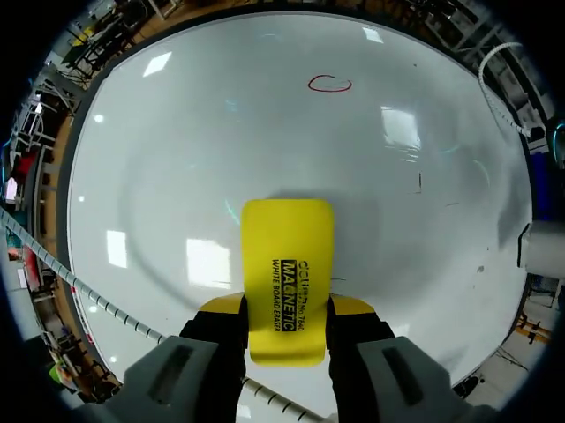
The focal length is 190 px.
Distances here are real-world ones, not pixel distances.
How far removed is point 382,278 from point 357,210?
5.6 cm

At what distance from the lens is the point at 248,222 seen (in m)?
0.09

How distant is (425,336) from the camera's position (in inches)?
4.59

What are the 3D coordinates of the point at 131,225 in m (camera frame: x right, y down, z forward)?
(-0.141, 0.009, 0.125)

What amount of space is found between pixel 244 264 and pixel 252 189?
5.5cm

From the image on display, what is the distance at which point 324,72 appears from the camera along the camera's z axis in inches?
4.96

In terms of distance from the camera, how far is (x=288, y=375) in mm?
119

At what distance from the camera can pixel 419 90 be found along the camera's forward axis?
0.12m

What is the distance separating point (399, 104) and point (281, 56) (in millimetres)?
118

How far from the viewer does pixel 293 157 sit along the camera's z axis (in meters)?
0.12

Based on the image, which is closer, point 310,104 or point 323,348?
point 323,348

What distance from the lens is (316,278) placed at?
8.8 cm

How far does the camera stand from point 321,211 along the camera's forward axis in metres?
0.09

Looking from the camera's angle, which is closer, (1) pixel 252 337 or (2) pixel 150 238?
(1) pixel 252 337

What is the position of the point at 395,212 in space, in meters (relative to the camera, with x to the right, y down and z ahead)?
(0.081, -0.002, 0.121)

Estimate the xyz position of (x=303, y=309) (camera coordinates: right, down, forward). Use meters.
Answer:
(0.008, 0.048, 0.087)

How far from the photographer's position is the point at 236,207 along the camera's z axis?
12.4 centimetres

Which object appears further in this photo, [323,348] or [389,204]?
[389,204]

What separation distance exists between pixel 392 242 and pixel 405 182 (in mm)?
48

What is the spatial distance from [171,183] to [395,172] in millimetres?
175

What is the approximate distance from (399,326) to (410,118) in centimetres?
18.4
